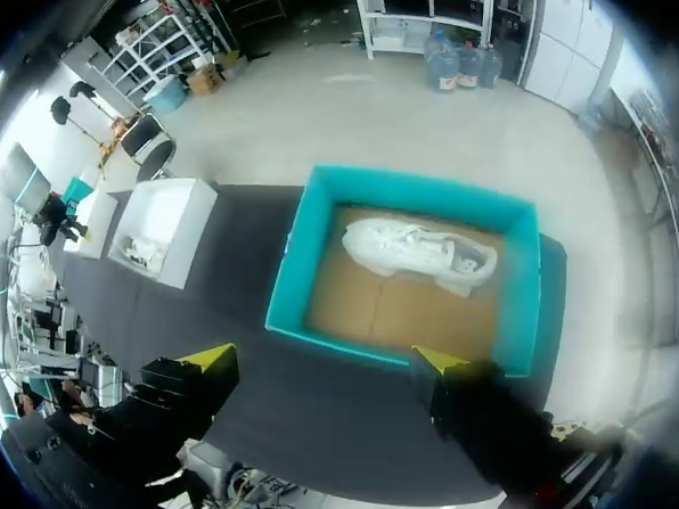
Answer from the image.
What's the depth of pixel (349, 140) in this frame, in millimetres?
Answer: Roughly 1560 millimetres from the viewpoint.
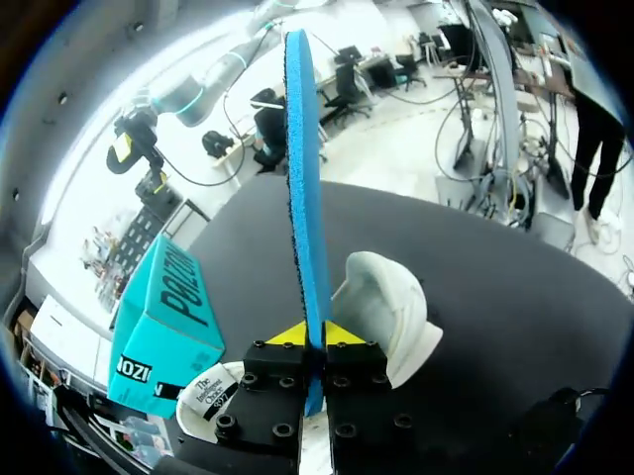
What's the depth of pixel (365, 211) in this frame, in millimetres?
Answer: Roughly 339 millimetres from the viewpoint.
